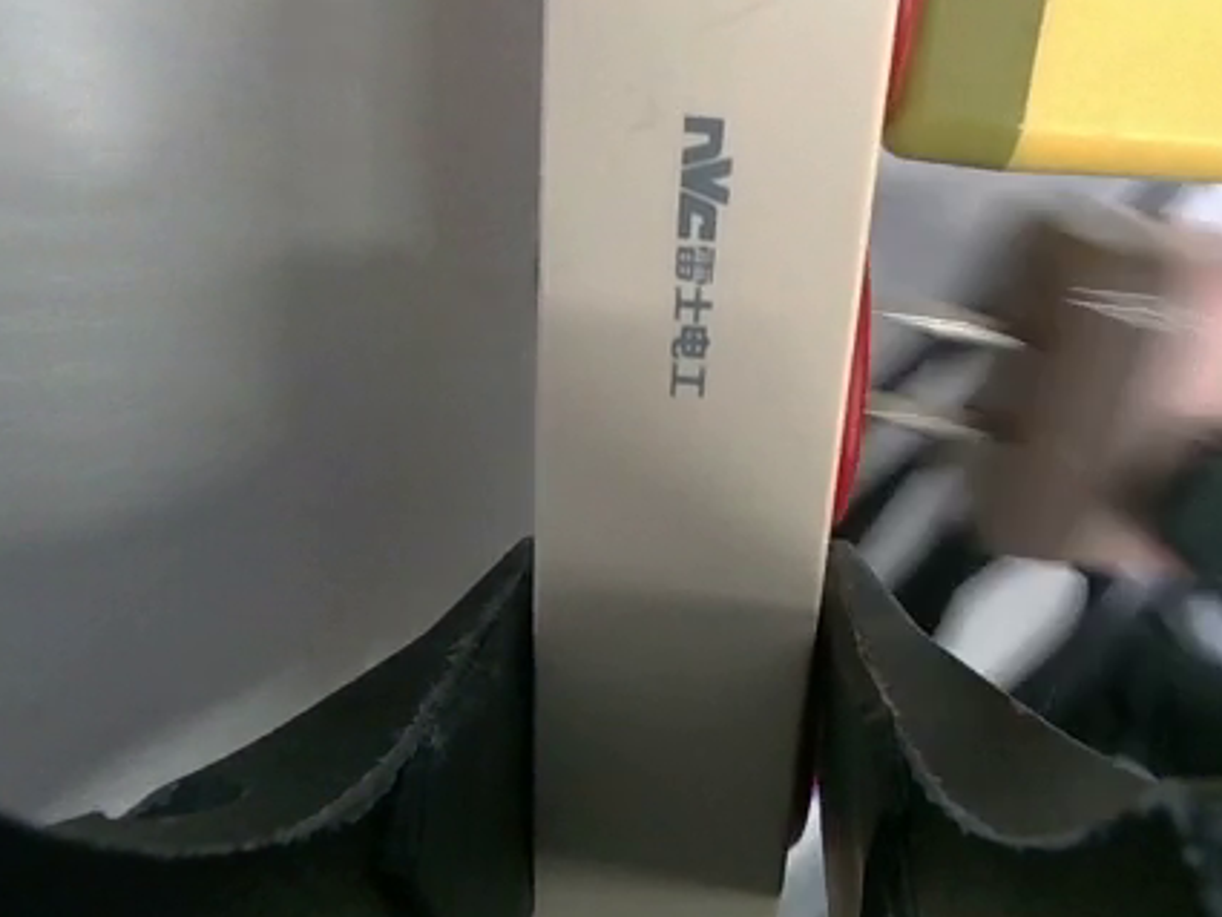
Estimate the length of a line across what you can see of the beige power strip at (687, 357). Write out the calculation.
Actual size ≈ 2.7 cm
Edges: (540, 354), (847, 361)
Size in pixels = sqrt((847 - 540)^2 + (361 - 354)^2) = 307 px
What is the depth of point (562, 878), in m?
0.12
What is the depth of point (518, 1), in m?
0.13
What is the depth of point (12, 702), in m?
0.12
